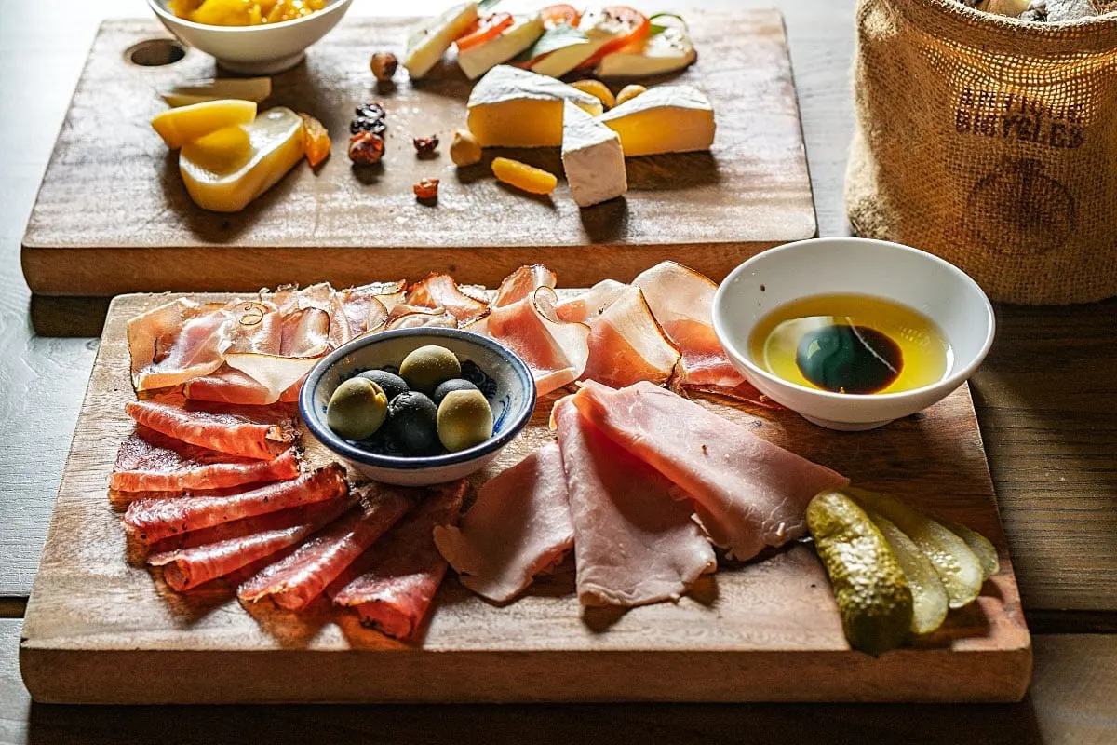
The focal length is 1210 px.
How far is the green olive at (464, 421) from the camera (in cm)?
157.3
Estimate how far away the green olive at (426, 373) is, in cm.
165.1
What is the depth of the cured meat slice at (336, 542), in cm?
153.0
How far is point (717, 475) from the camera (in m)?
1.629
